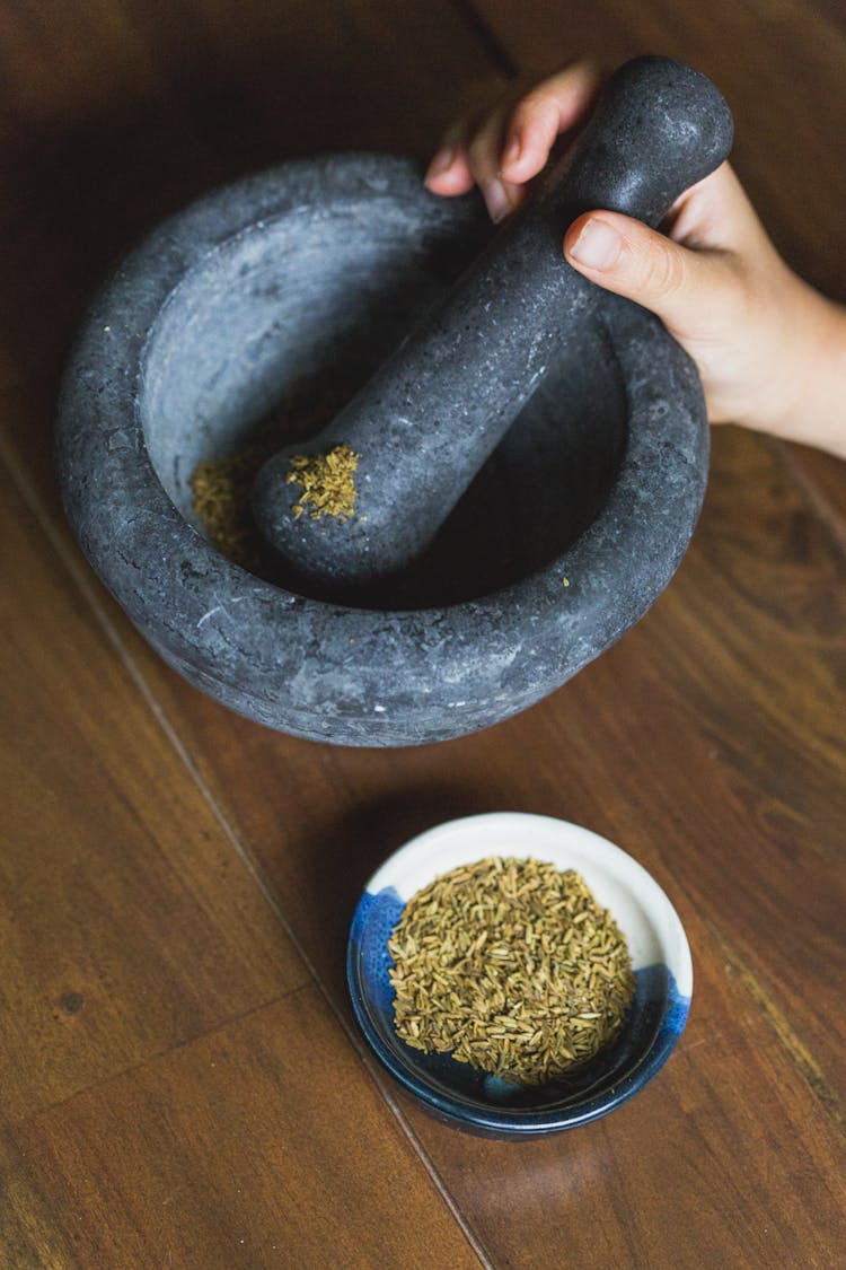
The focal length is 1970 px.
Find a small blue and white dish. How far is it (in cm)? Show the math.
Pixel: (628, 913)
Endpoints: (357, 913), (679, 1033)
Apparent size = sqrt((679 - 357)^2 + (1033 - 913)^2) = 344 px
True size: about 9.4 cm
Distance from the camera = focal length * true size / apparent size = 1970 * 9.4 / 344 = 53.8 cm
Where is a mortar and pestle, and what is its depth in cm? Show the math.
Pixel: (432, 423)
Endpoints: (133, 616), (726, 149)
Apparent size = sqrt((726 - 133)^2 + (616 - 149)^2) = 755 px
True size: about 21.1 cm
Distance from the camera = focal length * true size / apparent size = 1970 * 21.1 / 755 = 55.1 cm
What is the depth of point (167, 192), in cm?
67.7
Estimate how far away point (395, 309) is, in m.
0.607
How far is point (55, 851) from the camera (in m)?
0.565
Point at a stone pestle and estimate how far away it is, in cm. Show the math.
Pixel: (488, 335)
Endpoints: (302, 571), (698, 72)
Apparent size = sqrt((698 - 302)^2 + (571 - 72)^2) = 637 px
True size: about 17.7 cm
Distance from the camera = focal length * true size / apparent size = 1970 * 17.7 / 637 = 54.7 cm
